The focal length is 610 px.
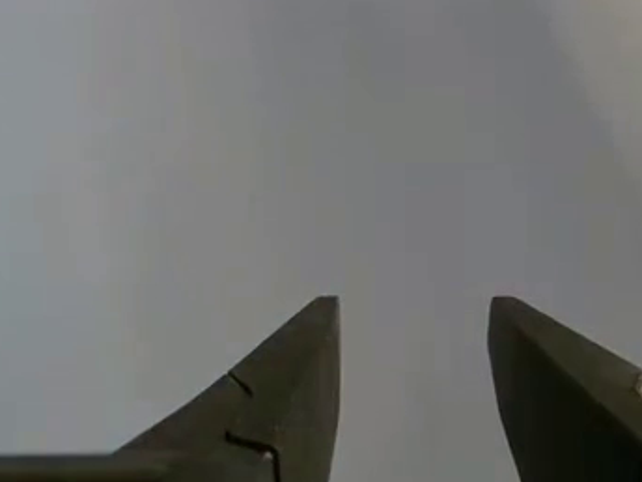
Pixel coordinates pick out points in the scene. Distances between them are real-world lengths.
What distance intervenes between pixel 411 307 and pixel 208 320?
0.274ft

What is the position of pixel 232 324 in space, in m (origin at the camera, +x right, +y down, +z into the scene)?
(-0.035, 0.034, 0.253)

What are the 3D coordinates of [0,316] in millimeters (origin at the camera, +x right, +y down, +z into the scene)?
(-131, 31, 261)

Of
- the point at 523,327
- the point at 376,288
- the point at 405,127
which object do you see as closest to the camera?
the point at 523,327

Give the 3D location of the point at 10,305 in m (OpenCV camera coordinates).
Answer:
(-0.128, 0.027, 0.262)

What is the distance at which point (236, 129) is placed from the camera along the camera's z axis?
28.2 cm

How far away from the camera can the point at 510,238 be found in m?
0.256

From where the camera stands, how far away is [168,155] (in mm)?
279

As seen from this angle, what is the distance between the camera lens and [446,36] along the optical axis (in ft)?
0.957

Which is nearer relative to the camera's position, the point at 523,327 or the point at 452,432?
the point at 523,327

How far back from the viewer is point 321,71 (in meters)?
0.289

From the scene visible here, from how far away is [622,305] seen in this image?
0.799 feet

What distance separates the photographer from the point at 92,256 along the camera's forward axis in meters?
0.266

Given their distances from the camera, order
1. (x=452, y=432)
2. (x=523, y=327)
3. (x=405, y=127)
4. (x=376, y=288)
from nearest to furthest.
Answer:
(x=523, y=327) < (x=452, y=432) < (x=376, y=288) < (x=405, y=127)

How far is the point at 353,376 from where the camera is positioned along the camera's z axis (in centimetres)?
24.2

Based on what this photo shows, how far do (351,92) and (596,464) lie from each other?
238mm

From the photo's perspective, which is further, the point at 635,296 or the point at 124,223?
the point at 124,223

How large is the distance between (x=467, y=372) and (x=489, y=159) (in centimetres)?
9.6

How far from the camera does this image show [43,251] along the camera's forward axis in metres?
0.269

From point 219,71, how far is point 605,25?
0.630 ft

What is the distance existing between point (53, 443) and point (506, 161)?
220mm

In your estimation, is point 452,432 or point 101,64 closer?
point 452,432

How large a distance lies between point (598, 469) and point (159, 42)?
28.5 cm
